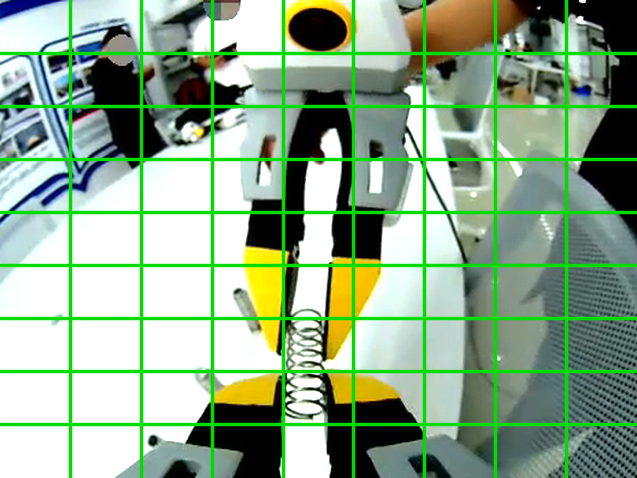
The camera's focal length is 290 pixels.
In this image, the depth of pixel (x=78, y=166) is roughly 1612 millimeters.
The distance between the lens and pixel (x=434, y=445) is 53 millimeters.
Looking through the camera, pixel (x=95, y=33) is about 1399 millimeters away.
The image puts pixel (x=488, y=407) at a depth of 204 millimeters.
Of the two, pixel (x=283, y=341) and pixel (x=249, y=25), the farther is pixel (x=283, y=341).
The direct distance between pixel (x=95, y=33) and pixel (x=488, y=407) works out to 2957 millimeters.
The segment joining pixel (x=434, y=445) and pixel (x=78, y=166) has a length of 2486 millimeters.
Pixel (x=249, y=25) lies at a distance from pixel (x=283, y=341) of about 137 millimeters.
